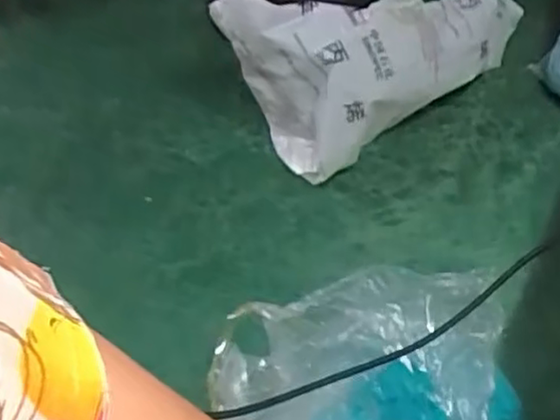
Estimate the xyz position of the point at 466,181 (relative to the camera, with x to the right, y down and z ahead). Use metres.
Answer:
(0.412, -0.063, 1.481)

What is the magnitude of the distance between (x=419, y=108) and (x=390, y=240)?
0.294m

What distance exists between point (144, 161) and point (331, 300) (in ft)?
2.967

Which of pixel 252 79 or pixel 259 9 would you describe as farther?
pixel 252 79

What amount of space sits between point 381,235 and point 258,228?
258mm

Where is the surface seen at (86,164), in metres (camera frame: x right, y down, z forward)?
(-0.410, -0.092, 1.596)

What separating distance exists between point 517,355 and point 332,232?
0.444 m

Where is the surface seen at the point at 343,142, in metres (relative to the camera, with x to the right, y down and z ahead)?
(0.133, -0.138, 1.429)

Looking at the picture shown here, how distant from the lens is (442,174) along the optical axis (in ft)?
4.781

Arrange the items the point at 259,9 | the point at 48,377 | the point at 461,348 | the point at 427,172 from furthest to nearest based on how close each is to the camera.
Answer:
1. the point at 427,172
2. the point at 259,9
3. the point at 461,348
4. the point at 48,377

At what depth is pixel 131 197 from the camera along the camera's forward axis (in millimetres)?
1534

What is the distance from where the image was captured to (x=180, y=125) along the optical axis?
1.590 m

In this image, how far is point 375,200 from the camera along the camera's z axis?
1.390m

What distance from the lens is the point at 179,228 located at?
4.817 feet

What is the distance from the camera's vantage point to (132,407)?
27.1 centimetres

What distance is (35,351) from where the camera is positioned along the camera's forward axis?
228 mm

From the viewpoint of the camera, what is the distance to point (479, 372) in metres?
0.684

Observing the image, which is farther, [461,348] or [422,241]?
[422,241]

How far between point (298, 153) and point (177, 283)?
0.374 metres

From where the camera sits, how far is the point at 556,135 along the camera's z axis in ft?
5.074

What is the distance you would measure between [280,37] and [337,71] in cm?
12.9

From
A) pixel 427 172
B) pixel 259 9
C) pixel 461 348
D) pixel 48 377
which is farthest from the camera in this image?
pixel 427 172
